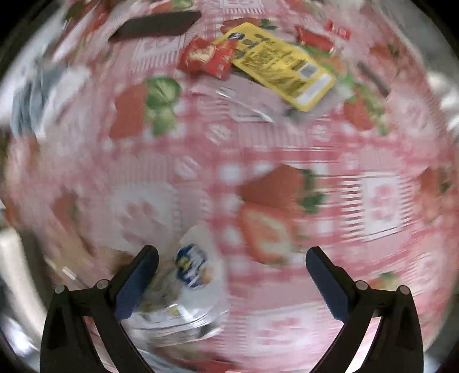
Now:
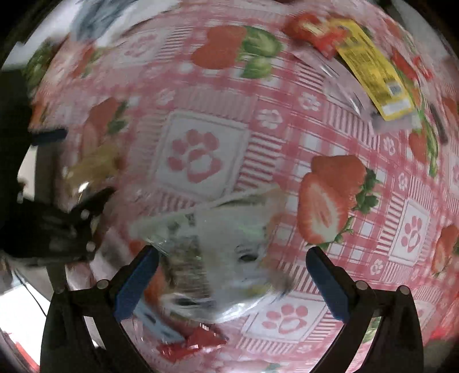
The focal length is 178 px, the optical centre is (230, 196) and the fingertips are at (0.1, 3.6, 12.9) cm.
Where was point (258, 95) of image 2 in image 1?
[171, 148]
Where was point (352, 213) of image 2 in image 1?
[302, 219]
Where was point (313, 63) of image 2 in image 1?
[211, 91]
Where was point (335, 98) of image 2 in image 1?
[246, 115]
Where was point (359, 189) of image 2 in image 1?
[300, 194]
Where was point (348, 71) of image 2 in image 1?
[248, 80]
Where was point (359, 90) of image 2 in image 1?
[265, 95]
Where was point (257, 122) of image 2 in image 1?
[177, 175]
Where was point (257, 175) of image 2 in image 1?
[193, 224]
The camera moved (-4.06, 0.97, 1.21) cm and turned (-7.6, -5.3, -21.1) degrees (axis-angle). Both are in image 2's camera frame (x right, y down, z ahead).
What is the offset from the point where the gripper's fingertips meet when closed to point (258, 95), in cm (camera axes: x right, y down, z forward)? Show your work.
Same point in image 1: (171, 148)
Lens distortion: too large to triangulate
Depth ≈ 12.9 cm
Right of the camera ≈ 2.3 cm
Down from the camera ≈ -8.2 cm
From the fingertips = (right, down, depth) - fingertips = (2.3, -8.2, 12.9) - (0.1, 3.6, 12.9) = (2.2, -11.8, 0.0) cm
Between the fingers? no
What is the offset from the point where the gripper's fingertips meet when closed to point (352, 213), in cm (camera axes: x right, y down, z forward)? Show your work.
Same point in image 1: (302, 219)
Lens distortion: too large to triangulate
Depth ≈ 12.8 cm
Right of the camera ≈ 10.6 cm
Down from the camera ≈ 1.5 cm
From the fingertips = (right, down, depth) - fingertips = (10.6, 1.5, 12.8) - (0.1, 3.6, 12.9) = (10.5, -2.1, -0.1) cm
Between the fingers? no
